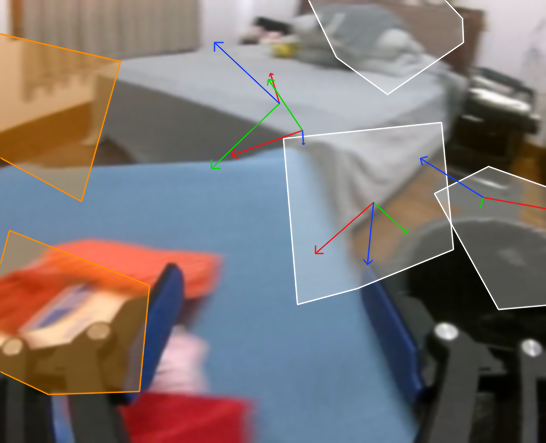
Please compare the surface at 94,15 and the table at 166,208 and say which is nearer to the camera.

the table at 166,208

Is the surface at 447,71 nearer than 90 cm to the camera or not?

no

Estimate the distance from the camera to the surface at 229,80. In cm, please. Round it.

approx. 122 cm

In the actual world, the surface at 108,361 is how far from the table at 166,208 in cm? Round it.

approx. 35 cm

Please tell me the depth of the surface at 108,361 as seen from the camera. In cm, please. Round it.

approx. 7 cm

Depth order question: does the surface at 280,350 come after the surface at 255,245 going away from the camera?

no

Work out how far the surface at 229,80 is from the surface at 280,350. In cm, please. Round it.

approx. 121 cm

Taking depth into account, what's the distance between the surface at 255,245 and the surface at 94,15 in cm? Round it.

approx. 241 cm

